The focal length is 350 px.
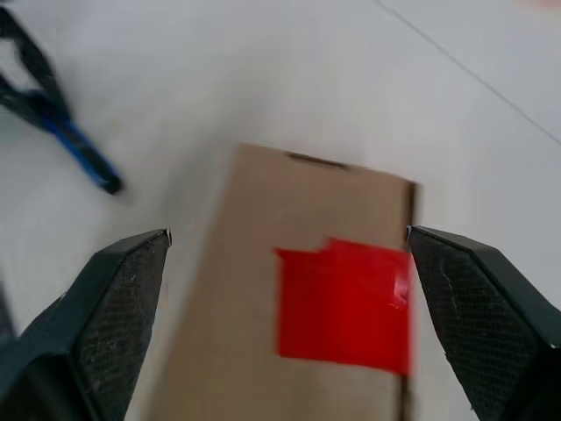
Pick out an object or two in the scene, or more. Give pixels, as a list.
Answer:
- red tape (345, 303)

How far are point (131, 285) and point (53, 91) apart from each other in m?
0.202

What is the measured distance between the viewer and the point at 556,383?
5.4 centimetres

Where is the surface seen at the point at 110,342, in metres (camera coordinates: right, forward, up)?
(-0.031, 0.064, -0.024)

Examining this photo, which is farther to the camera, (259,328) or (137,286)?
(259,328)

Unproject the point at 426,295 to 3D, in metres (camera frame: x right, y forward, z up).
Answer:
(0.040, 0.090, -0.022)

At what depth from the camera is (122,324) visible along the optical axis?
6.8cm

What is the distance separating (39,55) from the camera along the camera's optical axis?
211 millimetres

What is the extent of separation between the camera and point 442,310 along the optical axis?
0.081m

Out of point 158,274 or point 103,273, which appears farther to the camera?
point 158,274

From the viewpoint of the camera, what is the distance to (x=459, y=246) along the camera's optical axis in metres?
0.076

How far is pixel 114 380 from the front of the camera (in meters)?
0.064

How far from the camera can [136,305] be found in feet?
0.246

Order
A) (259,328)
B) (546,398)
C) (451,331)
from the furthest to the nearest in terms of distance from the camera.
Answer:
(259,328)
(451,331)
(546,398)

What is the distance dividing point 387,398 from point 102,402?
86 mm

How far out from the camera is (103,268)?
68 millimetres

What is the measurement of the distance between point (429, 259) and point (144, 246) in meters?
0.072

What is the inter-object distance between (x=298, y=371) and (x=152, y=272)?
57 mm
